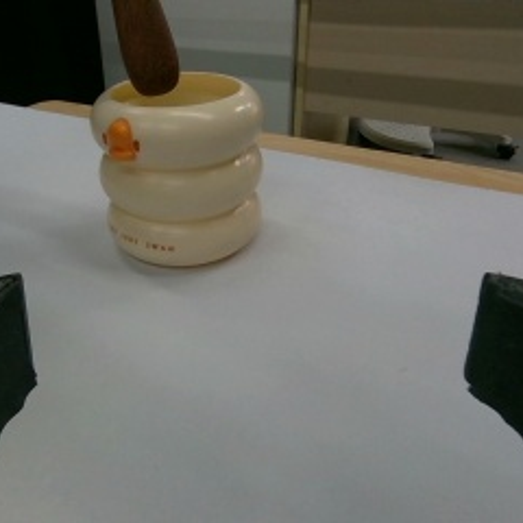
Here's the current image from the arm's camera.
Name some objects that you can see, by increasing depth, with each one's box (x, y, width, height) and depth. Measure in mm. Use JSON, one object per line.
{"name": "brown wooden handle", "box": [111, 0, 68, 96], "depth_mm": 250}
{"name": "cream ceramic cup", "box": [89, 72, 175, 98], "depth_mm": 250}
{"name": "cream ceramic cup", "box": [100, 146, 162, 76], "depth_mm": 270}
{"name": "cream ceramic cup", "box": [107, 194, 155, 72], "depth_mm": 283}

